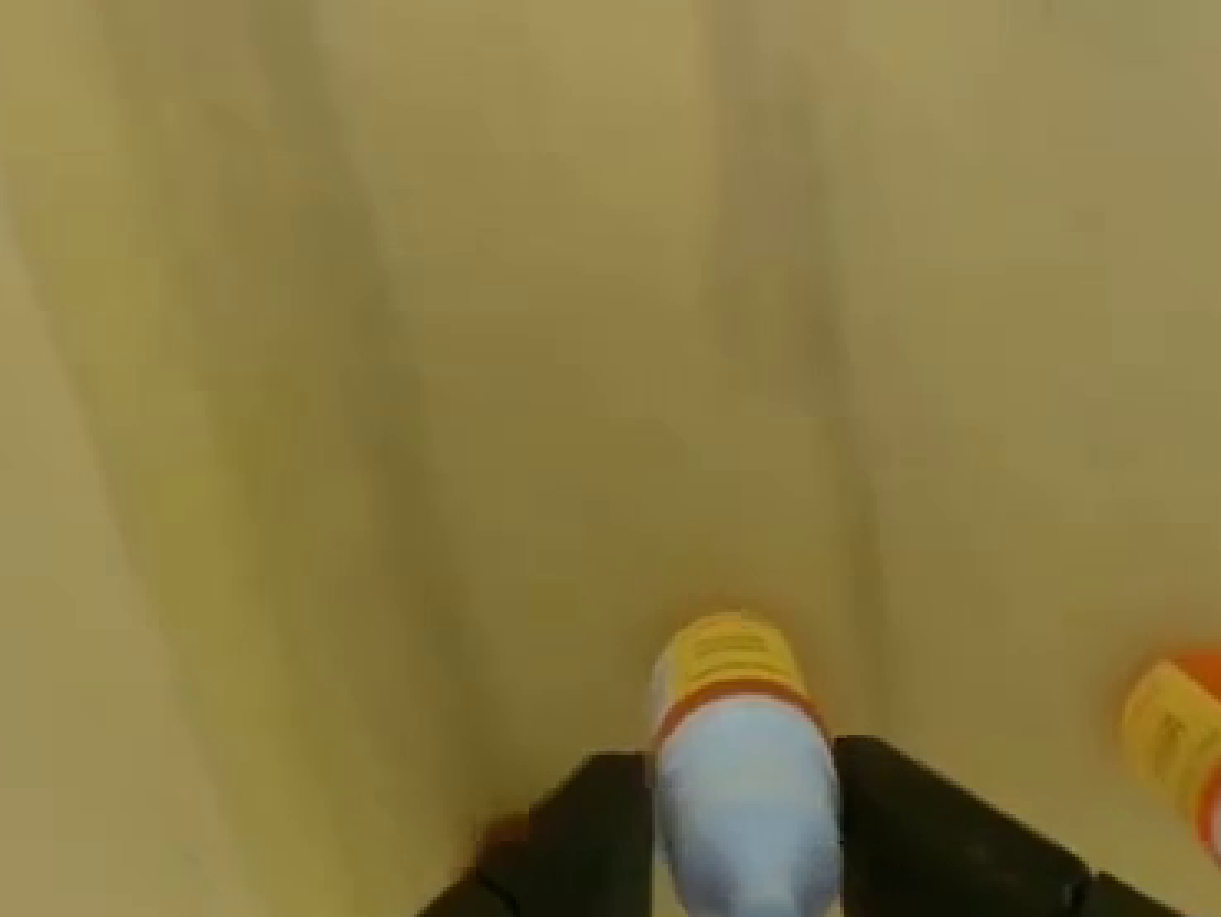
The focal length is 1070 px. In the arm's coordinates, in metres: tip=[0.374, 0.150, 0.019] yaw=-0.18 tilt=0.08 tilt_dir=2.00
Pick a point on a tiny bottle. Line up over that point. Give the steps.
Tiny bottle: at (742, 772)
Going straight down, the gripper lands at: (745, 775)
Gap right in the picture ≈ -0.001 m
Gap up in the picture ≈ 0.008 m
Picture right, in the arm's axes = (cos(yaw), sin(yaw)) = (cos(-0.18), sin(-0.18)) = (0.984, -0.179)
Picture up, in the arm's axes = (-sin(yaw), cos(yaw)) = (0.179, 0.984)
Move = gap right * picture right + gap up * picture up = -0.001 * (0.984, -0.179) + 0.008 * (0.179, 0.984) = (0.000, 0.008) m
New position = tip + move = (0.374, 0.150) + (0.000, 0.008) = (0.374, 0.158) m
Distance to move = sqrt(0.000^2 + 0.008^2) = 0.008 m
Already lined up (within 0.02 m)? 0.008 < 0.02, so yes
